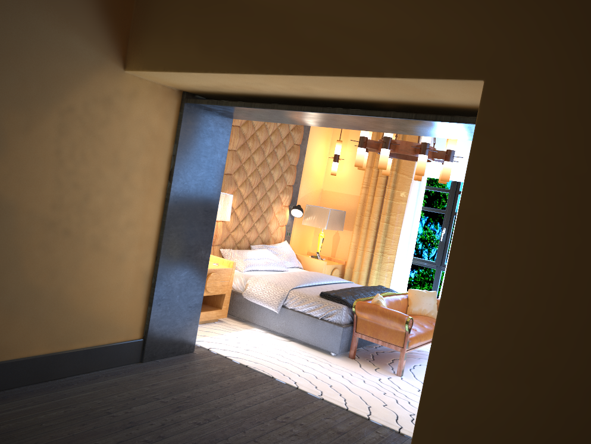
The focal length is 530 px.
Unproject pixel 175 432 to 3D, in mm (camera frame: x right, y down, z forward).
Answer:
(-738, 1294, 3212)

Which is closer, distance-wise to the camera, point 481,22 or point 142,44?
point 481,22

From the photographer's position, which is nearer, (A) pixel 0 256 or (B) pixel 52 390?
(A) pixel 0 256

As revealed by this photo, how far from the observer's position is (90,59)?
3.48m

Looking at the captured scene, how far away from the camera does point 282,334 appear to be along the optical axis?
581 centimetres

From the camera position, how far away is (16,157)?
319 centimetres

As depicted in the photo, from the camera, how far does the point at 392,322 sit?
16.7 ft

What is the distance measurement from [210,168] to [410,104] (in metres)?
1.99

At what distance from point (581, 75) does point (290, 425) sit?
274 centimetres

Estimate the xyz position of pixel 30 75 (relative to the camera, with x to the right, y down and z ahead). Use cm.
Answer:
(-159, -87, 317)

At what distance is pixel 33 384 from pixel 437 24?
331 centimetres

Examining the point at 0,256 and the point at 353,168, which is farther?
the point at 353,168

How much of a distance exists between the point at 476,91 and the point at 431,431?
1.59m

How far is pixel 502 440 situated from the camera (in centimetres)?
219

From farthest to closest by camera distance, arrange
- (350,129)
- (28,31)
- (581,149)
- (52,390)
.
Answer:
(350,129), (52,390), (28,31), (581,149)

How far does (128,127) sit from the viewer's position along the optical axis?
12.5ft

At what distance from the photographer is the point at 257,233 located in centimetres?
708

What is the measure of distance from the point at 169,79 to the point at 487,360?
2.76 meters

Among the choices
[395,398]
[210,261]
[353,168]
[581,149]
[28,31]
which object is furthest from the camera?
[353,168]

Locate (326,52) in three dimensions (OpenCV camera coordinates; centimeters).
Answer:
(16, -89, 278)

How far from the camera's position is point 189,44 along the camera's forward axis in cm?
335

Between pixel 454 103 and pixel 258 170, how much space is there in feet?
13.9

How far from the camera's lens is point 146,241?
4121 mm
